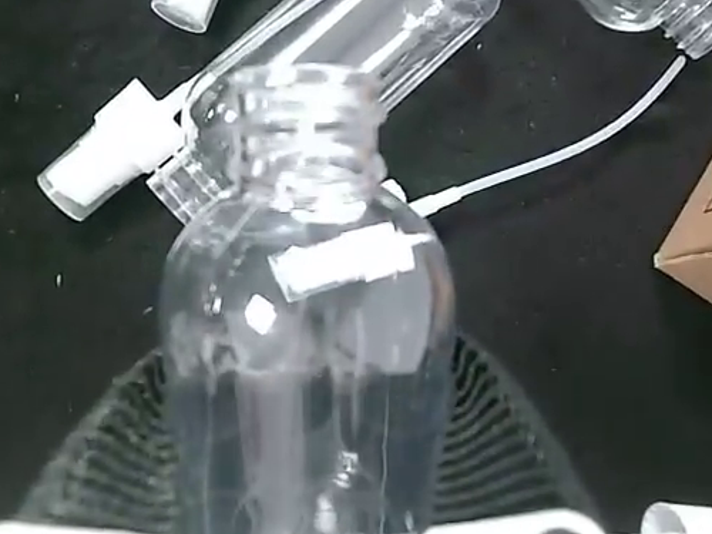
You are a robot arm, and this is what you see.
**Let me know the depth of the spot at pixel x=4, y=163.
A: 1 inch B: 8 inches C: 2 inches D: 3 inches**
B: 8 inches

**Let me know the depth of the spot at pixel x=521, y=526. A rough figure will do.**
3 inches

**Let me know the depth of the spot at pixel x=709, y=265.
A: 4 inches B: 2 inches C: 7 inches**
C: 7 inches

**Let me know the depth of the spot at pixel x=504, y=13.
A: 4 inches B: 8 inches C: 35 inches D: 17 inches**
B: 8 inches

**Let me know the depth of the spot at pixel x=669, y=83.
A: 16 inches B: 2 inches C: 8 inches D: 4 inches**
C: 8 inches

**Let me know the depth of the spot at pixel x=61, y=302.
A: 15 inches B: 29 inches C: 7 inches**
C: 7 inches

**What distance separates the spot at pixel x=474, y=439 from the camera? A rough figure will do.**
4 inches

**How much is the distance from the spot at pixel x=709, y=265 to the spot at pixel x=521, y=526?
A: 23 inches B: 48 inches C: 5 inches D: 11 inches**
C: 5 inches

